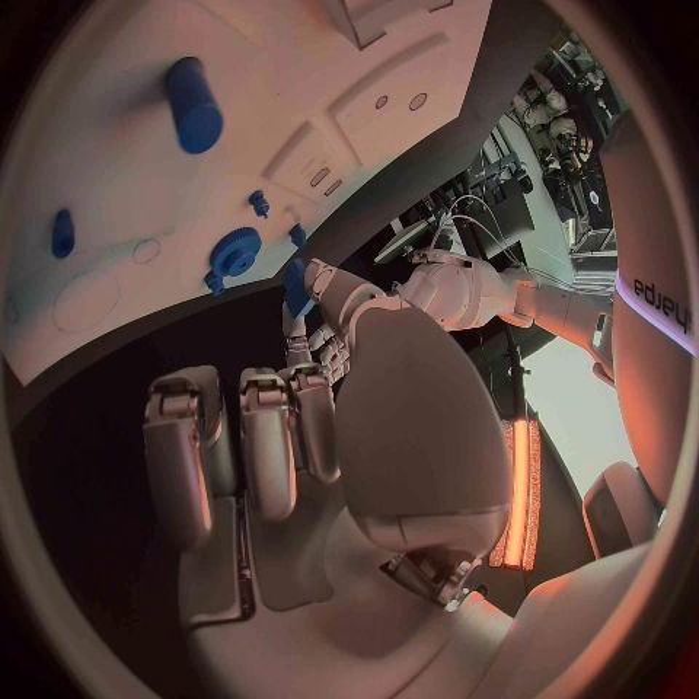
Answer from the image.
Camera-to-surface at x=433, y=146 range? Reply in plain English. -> Judging by eye, the surface at x=433, y=146 is 24.7 cm from the camera.
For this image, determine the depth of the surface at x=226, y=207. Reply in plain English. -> The estimated depth of the surface at x=226, y=207 from the camera is 13.6 cm.
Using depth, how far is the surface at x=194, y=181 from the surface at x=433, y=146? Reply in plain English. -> Measured in 3D, the distance from the surface at x=194, y=181 to the surface at x=433, y=146 is 34.9 cm.
